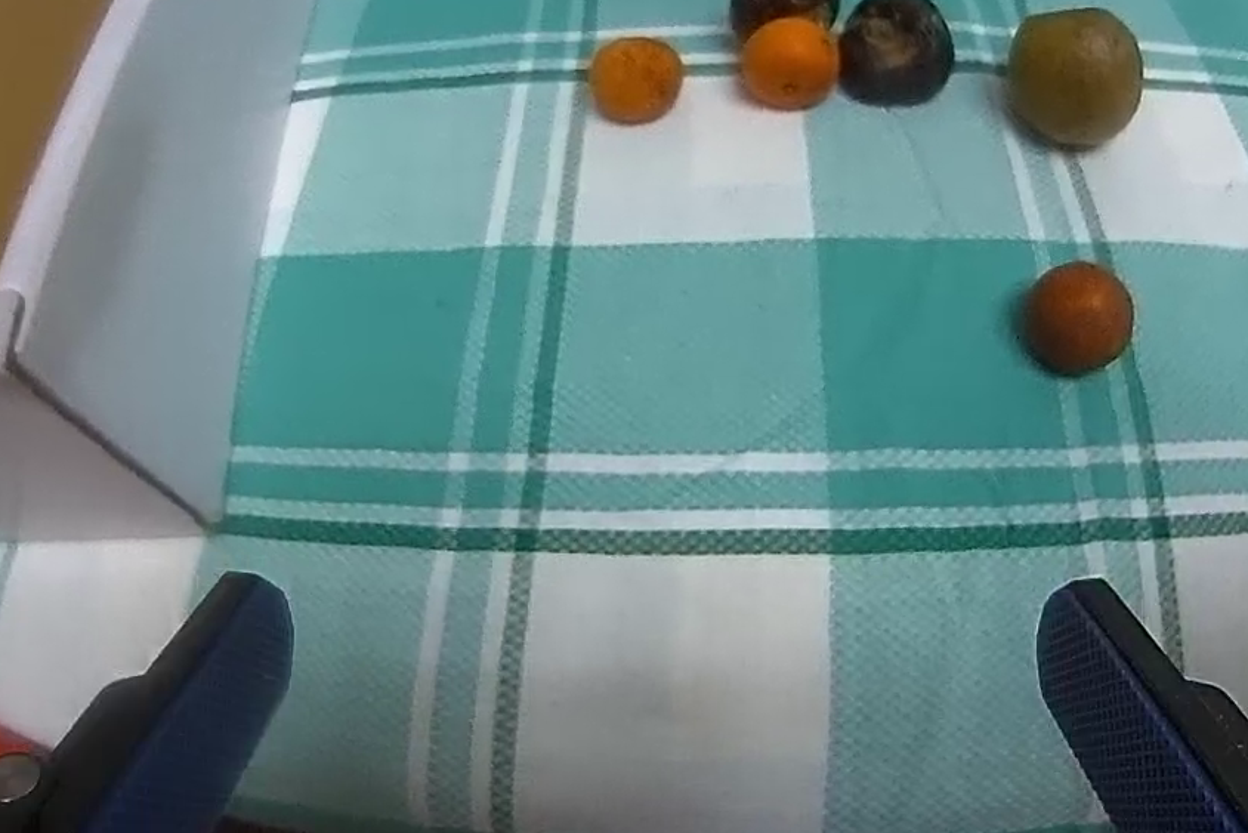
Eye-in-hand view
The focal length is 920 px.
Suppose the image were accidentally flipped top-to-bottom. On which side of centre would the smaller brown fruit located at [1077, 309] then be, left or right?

right

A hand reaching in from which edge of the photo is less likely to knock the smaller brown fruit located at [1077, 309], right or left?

left

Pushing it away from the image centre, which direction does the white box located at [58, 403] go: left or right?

left

